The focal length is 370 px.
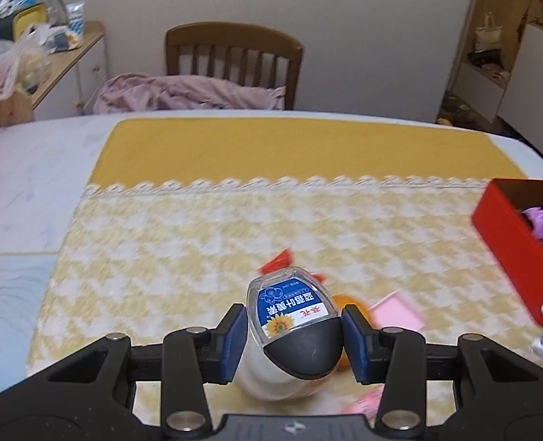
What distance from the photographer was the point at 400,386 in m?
0.071

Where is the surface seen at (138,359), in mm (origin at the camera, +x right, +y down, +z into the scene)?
(-38, 38, 93)

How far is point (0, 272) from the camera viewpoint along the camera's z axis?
0.309 metres

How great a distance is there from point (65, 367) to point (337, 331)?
0.335 ft

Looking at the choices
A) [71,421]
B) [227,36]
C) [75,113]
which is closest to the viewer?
[71,421]

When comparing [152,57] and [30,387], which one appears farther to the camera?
[152,57]

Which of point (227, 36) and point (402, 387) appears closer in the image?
point (402, 387)

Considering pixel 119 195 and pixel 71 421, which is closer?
pixel 71 421

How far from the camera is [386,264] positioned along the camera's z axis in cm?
36.0

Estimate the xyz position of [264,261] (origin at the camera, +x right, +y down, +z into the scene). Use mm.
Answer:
(-6, 40, 351)

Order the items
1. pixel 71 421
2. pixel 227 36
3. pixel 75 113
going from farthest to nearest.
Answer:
pixel 227 36 > pixel 75 113 > pixel 71 421

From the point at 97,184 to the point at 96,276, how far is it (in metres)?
0.149

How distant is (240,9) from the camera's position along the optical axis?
1039 mm

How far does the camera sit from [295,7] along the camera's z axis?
3.470 ft

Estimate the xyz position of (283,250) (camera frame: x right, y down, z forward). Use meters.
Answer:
(0.011, 0.030, 0.365)

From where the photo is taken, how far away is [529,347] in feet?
0.928

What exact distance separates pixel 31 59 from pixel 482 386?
2.676 ft

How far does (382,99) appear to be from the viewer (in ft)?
4.371

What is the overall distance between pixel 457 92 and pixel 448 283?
10.309ft

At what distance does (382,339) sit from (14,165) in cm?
55.3

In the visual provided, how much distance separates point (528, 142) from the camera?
2171 millimetres

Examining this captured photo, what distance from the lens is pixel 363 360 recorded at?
10.2cm

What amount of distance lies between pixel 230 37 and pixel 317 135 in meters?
0.680
